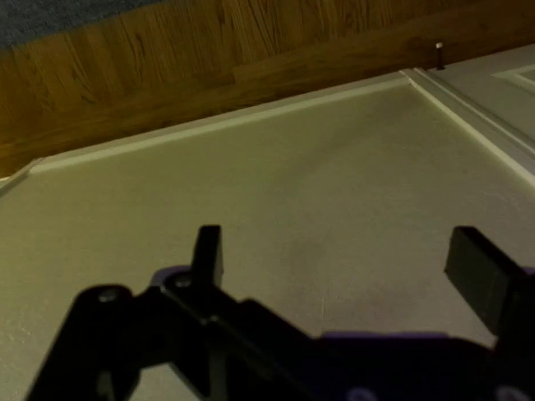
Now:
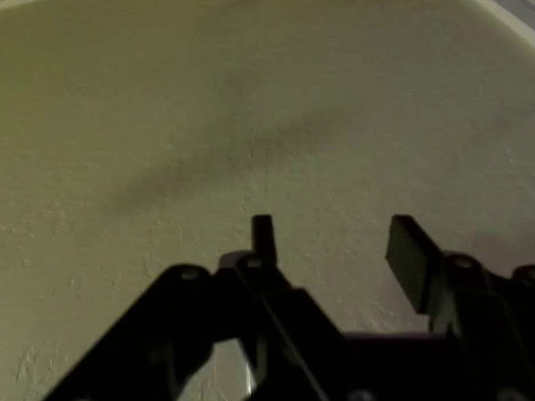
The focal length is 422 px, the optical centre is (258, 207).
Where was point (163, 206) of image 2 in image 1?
hidden
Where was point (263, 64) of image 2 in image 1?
[328, 235]
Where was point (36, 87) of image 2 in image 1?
[123, 243]
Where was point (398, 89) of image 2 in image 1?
hidden
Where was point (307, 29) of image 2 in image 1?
[367, 200]
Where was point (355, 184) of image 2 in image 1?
hidden
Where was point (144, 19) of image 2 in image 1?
[218, 180]
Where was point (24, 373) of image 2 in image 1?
out of view
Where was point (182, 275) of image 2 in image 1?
on the gripper
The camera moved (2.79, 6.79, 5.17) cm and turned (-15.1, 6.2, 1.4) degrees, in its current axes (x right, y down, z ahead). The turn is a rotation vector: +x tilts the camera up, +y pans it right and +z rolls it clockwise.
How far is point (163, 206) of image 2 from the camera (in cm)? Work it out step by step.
In image 1: hidden, so can't triangulate
Depth by eye ≈ 41.2 cm
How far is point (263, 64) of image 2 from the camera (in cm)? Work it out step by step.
In image 1: (328, 235)
Lens distortion: small
Corrected for the turn = (328, 235) rotated by (15.1, -6.2, -1.4) degrees = (282, 122)
Disparity in y = 122 - 64 = 58 px
Pixels from centre = 122 - 207 = -85 px
Depth = (focal length · move down - pixels from centre · move ahead) / disparity = (422 · 6.79 - (-85) · 5.17) / 58 = (2865.38 - (-439.45)) / 58 = 3304.83 / 58 = 57.0 cm
